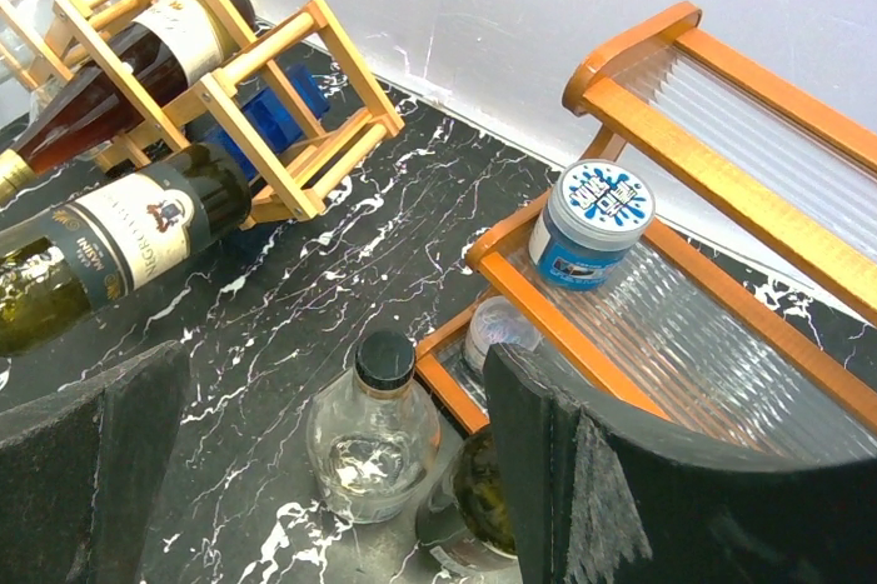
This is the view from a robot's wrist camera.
If the camera wanted to lean toward the wine bottle at 31,278, which way would it lean, right or left?
Answer:
left
Scanning this image left to right, as in English, would you reach the wine bottle at 31,278 after or before the centre?
Answer:
before
To set a cup down as far from the wine rack at 304,174 as possible, which side of the image should it go on, left or right?
Answer:
right
